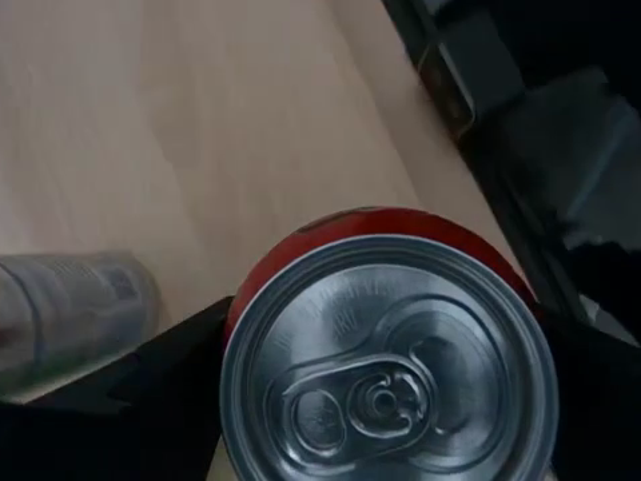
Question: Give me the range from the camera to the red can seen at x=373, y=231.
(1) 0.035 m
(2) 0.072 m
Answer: (2)

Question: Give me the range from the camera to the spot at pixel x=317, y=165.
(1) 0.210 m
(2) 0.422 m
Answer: (1)

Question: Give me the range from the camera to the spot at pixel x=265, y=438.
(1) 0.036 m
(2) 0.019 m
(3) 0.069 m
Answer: (3)

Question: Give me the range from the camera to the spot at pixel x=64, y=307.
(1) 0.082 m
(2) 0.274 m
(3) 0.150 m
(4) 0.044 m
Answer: (3)

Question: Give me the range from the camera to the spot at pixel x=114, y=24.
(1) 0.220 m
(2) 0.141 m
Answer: (1)

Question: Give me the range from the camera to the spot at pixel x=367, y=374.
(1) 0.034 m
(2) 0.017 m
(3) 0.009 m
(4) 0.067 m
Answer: (4)

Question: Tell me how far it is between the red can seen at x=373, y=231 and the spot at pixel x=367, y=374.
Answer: 0.023 m.

